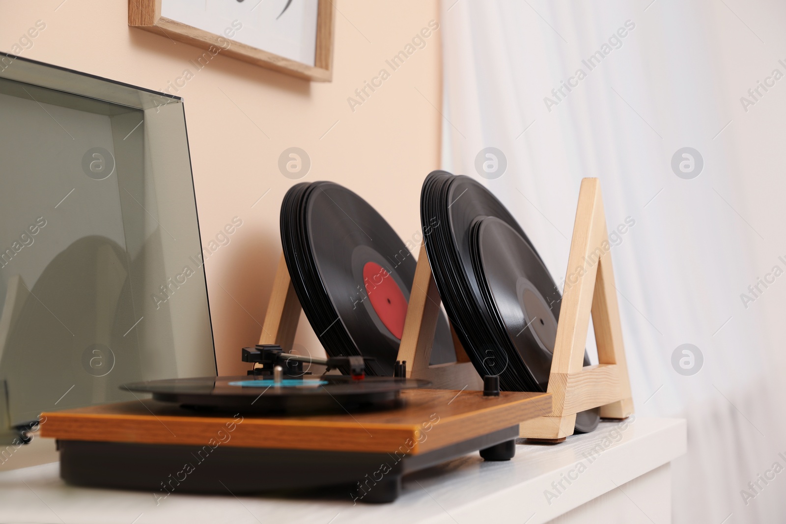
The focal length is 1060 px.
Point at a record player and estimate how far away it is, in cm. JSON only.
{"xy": [285, 431], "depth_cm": 86.1}
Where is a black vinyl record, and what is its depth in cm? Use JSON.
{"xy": [278, 394], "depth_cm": 86.7}
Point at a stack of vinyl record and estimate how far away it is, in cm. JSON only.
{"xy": [491, 284], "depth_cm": 113.3}
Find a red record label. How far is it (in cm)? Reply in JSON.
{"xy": [385, 298], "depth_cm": 134.7}
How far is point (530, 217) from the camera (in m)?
1.77
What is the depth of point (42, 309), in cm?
102.1
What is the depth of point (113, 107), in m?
1.13
